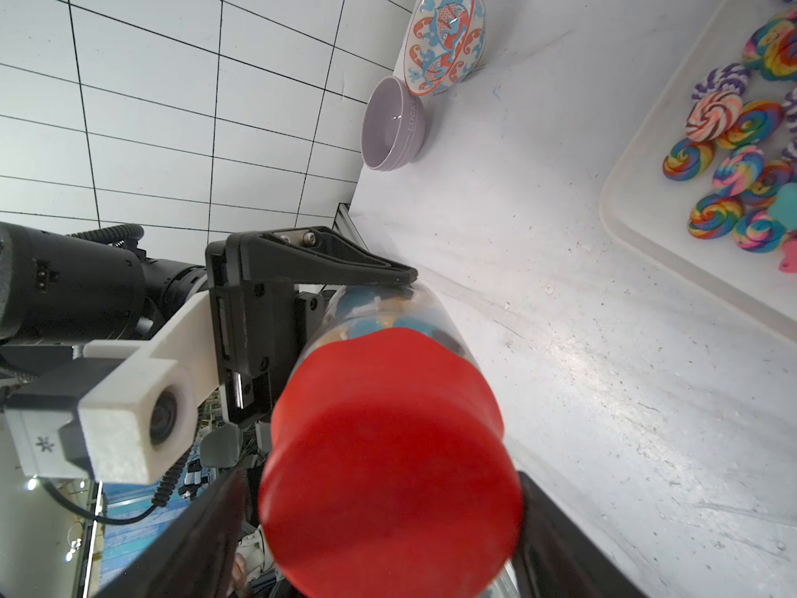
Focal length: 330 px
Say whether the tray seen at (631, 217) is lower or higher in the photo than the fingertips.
higher
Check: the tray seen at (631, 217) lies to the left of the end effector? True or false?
false
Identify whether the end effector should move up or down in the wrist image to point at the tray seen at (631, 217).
up
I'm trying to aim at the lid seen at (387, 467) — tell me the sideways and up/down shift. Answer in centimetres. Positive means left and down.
(-0.3, -2.4)
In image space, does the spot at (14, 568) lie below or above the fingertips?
below
